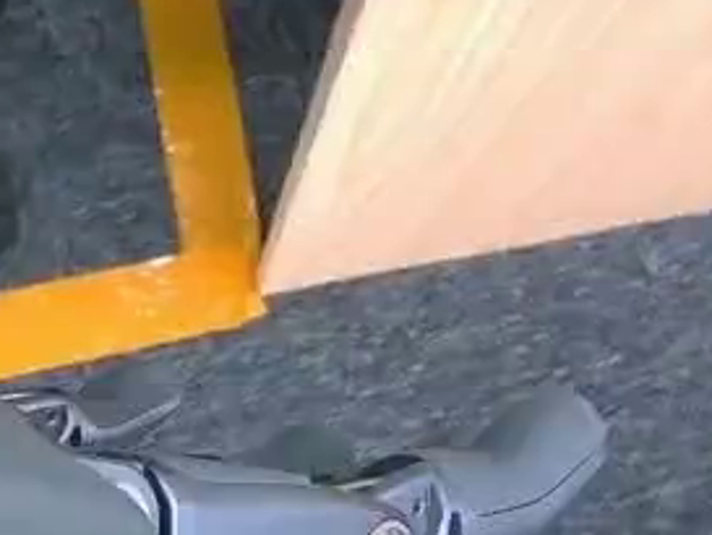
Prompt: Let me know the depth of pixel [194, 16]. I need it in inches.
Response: 33.2 in or so.

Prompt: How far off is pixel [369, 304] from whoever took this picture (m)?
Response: 0.809 m or so.

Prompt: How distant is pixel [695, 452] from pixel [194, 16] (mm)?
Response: Close to 483 mm.

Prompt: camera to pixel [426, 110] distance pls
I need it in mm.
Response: Somewhere near 492 mm.

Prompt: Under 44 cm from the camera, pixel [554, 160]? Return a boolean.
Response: False

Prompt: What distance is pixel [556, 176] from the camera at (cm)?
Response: Estimated at 66.1 cm.

